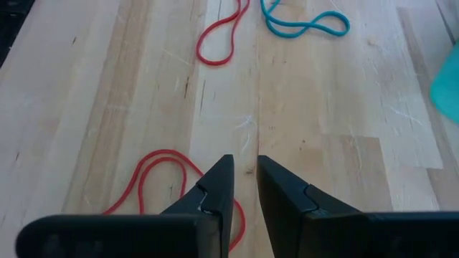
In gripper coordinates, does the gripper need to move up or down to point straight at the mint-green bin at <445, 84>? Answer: Up
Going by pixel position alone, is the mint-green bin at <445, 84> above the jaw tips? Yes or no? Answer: Yes
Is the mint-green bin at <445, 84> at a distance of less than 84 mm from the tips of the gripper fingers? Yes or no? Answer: No
